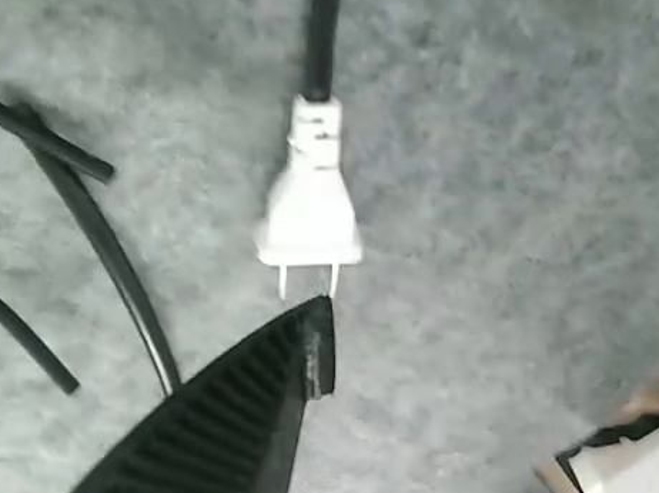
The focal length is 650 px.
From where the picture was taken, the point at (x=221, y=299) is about 6.9 in away.
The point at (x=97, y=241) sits 6.1 in from the camera.
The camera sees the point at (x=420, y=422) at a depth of 9.0 in.
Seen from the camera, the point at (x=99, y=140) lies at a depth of 5.5 in.
